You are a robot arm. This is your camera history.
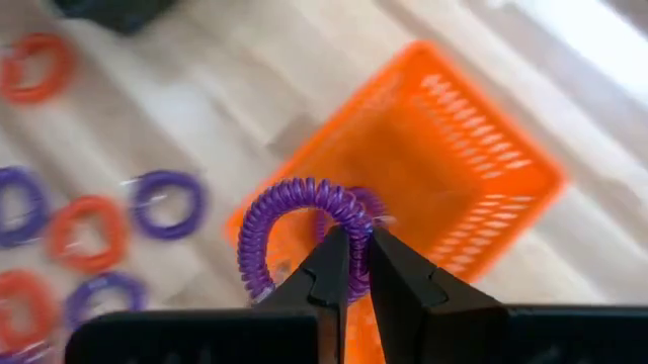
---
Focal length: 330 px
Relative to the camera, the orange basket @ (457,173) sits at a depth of 0.229 meters.
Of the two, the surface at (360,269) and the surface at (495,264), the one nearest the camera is the surface at (360,269).
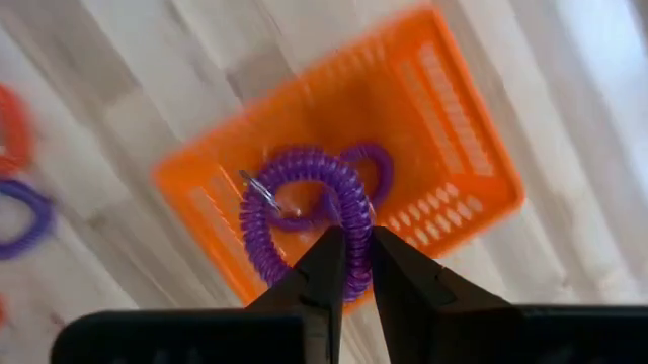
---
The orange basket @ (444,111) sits 0.184 meters from the camera.
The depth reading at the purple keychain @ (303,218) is 0.211 meters.
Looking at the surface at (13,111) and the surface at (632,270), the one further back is the surface at (632,270).
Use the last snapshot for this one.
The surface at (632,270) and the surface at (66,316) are 0.410 meters apart.
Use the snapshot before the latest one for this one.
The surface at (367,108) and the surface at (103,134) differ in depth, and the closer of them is the surface at (367,108).
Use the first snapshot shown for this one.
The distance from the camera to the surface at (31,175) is 0.239 meters.
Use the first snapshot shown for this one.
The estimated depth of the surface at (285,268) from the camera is 0.220 meters.
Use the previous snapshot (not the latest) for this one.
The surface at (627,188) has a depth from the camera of 0.228 meters.
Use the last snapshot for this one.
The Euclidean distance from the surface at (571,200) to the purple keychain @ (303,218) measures 0.195 meters.
